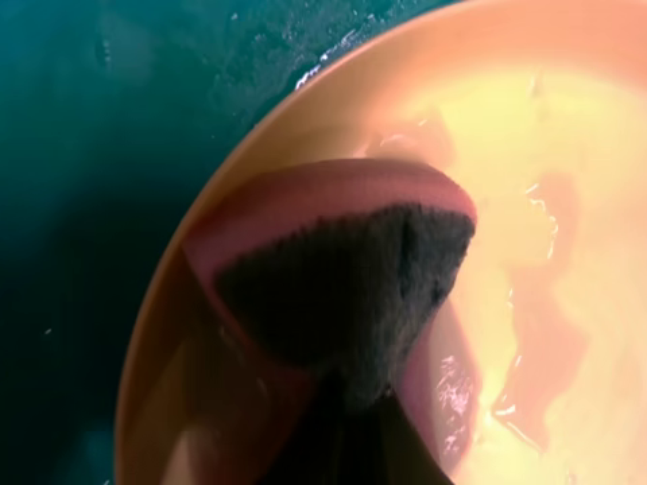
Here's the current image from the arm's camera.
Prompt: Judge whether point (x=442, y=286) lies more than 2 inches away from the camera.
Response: yes

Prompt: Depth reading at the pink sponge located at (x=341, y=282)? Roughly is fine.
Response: 3 inches

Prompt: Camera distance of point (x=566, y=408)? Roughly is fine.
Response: 4 inches

